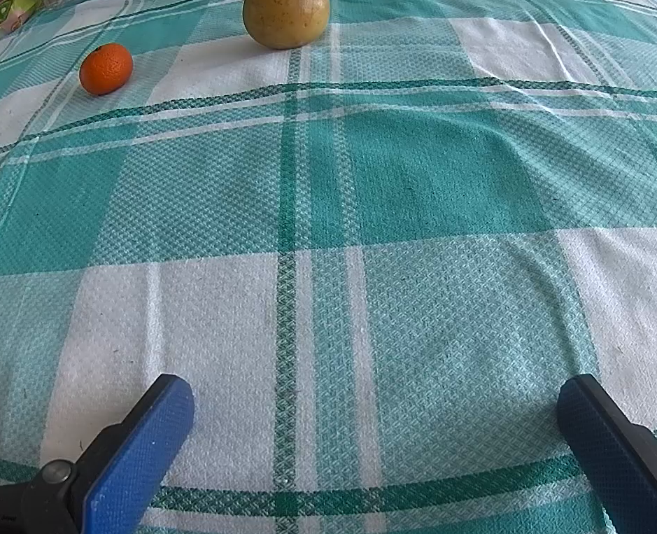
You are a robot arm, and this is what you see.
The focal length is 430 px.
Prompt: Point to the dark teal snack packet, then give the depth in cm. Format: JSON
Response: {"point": null, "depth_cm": null}

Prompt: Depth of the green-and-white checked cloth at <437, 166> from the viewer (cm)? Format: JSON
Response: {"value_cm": 16}

